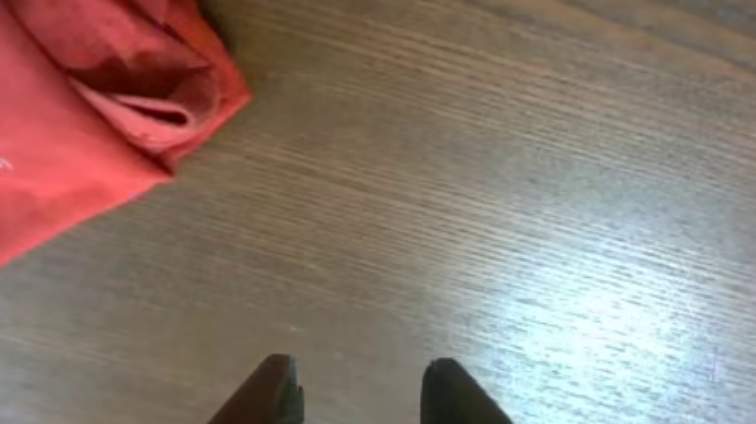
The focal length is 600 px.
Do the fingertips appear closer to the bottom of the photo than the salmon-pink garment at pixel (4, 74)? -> Yes
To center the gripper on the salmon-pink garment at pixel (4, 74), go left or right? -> Left
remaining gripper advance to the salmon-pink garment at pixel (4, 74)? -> Approx. 9.2 cm
